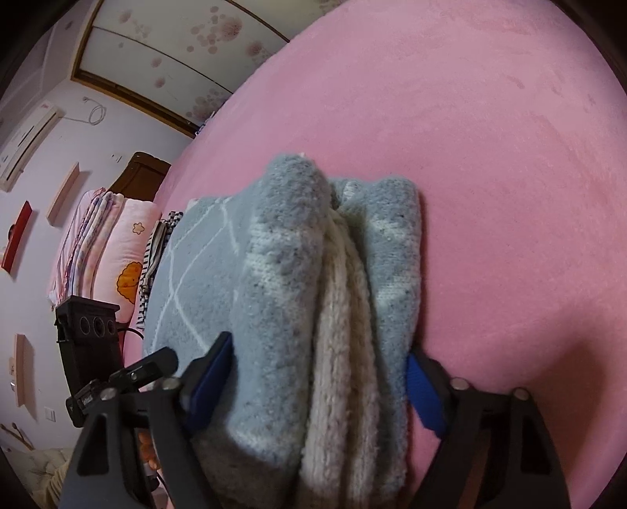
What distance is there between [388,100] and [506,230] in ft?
0.44

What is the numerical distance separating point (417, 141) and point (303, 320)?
0.378ft

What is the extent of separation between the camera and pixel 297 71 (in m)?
0.35

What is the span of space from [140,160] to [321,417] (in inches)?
86.08

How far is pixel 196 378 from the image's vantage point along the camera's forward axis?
0.234 feet

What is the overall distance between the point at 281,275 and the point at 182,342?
0.11m

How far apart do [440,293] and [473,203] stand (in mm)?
43

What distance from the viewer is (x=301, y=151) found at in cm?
20.0

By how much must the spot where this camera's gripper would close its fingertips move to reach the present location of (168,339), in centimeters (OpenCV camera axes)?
(-11.0, 1.6, 2.1)

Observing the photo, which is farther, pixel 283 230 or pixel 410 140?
pixel 410 140

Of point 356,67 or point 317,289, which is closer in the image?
point 317,289

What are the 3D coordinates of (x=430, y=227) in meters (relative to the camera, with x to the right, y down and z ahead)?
(0.052, -0.019, 0.097)

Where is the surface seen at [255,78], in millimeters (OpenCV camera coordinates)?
(-256, -825, 772)

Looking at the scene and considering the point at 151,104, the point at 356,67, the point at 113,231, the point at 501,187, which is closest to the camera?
the point at 501,187

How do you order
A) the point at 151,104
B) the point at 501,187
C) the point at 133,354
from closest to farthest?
the point at 501,187 < the point at 133,354 < the point at 151,104

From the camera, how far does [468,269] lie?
0.266ft

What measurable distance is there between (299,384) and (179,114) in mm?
2730

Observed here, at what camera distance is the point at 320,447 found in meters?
0.06

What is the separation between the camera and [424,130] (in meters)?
0.11

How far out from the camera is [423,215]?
10.2 centimetres

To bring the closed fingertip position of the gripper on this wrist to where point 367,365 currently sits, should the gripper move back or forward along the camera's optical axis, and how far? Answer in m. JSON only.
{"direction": "back", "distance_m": 0.047}

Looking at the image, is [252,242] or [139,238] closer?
[252,242]

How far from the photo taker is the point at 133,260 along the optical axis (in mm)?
877

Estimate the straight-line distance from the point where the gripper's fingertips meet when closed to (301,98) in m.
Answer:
0.29

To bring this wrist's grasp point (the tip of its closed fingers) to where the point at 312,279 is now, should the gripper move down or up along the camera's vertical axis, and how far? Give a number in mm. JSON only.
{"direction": "up", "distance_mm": 33}

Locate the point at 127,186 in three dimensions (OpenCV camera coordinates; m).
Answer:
(-1.440, -0.638, 1.337)

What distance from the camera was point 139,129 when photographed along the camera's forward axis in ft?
5.01
